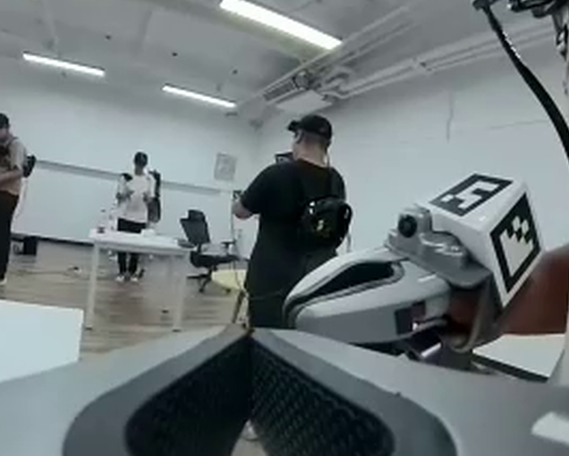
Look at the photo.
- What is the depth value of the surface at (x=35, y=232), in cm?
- 468.0 cm.
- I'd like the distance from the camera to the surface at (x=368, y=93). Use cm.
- 406.2 cm.
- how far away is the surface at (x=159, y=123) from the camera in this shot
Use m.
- 5.550 m.
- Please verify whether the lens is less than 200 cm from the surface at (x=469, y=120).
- No.
